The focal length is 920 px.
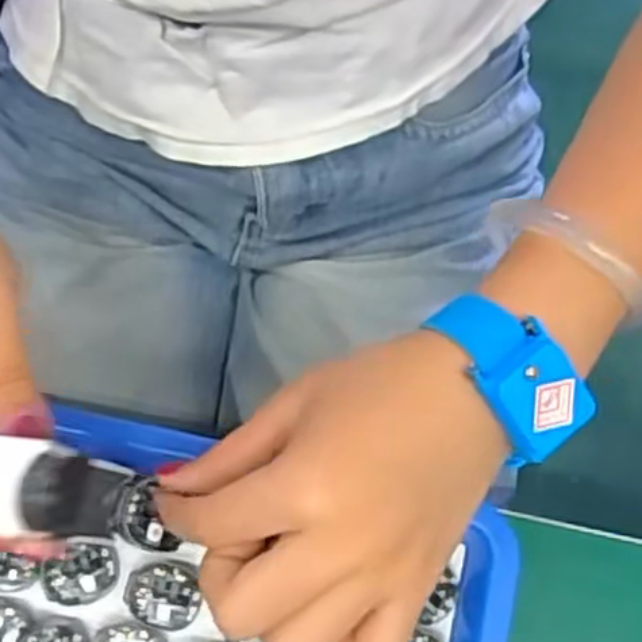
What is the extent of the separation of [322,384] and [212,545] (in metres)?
0.063

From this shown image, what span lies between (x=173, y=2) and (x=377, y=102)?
0.114 m

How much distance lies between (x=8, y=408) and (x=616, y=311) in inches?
7.98

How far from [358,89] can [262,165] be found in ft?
0.185

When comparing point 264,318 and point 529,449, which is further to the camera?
point 264,318

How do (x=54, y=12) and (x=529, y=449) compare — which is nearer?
(x=529, y=449)

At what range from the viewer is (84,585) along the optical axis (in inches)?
13.61

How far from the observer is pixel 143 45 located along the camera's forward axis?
0.413 meters

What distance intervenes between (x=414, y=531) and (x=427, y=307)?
0.221 m

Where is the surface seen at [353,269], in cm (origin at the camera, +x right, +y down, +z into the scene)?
(1.7, -2.8, 50.4)

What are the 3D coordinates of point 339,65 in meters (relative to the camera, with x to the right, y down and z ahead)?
(0.008, -0.114, 0.416)

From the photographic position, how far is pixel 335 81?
1.387ft

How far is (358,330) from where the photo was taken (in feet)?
1.593

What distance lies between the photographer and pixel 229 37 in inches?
15.99

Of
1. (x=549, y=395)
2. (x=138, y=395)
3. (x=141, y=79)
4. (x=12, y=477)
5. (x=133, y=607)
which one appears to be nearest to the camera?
(x=12, y=477)

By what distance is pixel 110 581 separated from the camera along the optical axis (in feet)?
1.139

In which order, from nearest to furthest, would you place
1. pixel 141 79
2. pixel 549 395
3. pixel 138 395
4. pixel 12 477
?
pixel 12 477 < pixel 549 395 < pixel 141 79 < pixel 138 395

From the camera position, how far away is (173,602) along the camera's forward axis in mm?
346

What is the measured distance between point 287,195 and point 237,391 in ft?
0.443

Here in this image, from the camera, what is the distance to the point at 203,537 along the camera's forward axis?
0.974 feet

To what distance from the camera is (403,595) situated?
287 mm

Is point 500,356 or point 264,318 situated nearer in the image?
point 500,356

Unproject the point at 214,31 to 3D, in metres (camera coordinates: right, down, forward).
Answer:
(-0.047, -0.127, 0.405)
